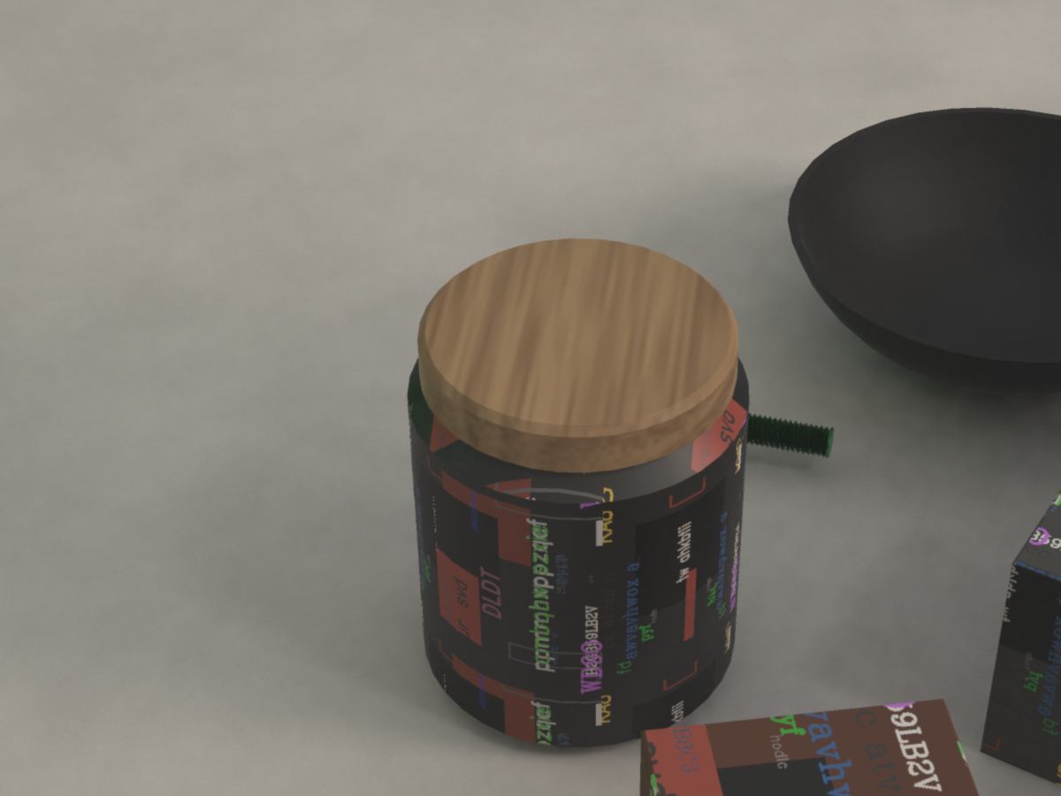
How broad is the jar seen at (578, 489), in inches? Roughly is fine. 3 in
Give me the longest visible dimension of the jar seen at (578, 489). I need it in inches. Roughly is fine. 5 in
